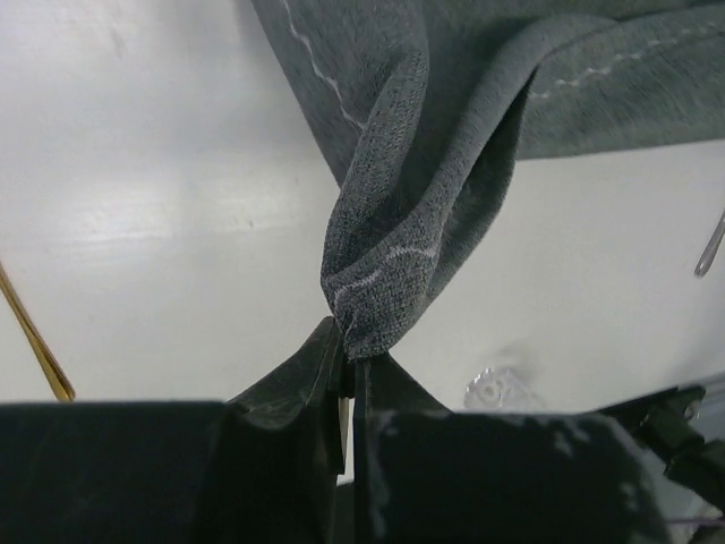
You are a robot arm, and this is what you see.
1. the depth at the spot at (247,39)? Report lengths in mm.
roughly 262 mm
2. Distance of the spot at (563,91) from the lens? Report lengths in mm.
roughly 289 mm
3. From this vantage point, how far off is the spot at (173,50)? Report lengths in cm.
roughly 25.3 cm
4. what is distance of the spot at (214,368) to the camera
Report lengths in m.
roughly 0.366 m
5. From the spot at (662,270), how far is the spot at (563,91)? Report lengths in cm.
roughly 31.0 cm
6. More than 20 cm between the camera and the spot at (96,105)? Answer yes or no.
yes
